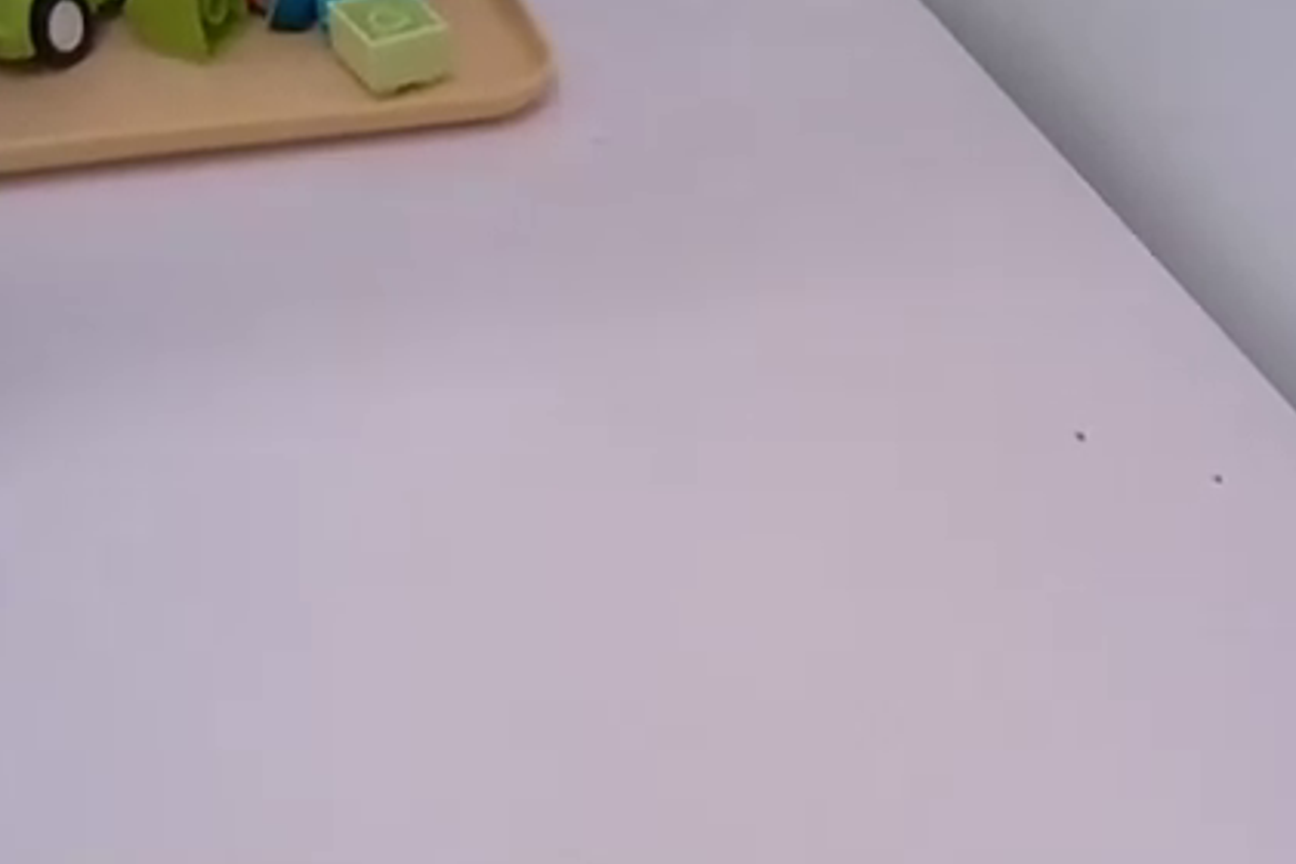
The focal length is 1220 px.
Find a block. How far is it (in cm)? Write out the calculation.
Pixel: (396, 44)
Edge pixels: (338, 53), (446, 24)
Size in the image = √((446 − 338)² + (53 − 24)²) = 112 px
True size ≈ 4.1 cm
Depth = focal length × true size / size in the image = 1220 × 4.1 / 112 = 44.7 cm
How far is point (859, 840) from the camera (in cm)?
30.4
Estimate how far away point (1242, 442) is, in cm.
41.9
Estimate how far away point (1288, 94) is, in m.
0.430
